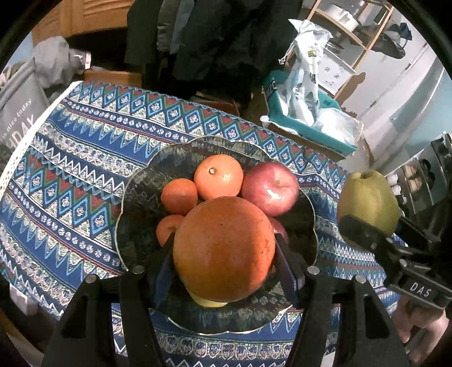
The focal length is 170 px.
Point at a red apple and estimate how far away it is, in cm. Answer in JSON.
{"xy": [270, 189], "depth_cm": 19.3}
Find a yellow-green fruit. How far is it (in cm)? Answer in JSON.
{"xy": [209, 303], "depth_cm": 15.0}
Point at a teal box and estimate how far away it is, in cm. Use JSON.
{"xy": [311, 133], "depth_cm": 43.0}
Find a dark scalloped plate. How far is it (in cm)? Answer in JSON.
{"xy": [136, 195], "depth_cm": 20.6}
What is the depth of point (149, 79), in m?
0.547
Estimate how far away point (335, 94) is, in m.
0.567
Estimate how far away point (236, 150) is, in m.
0.271
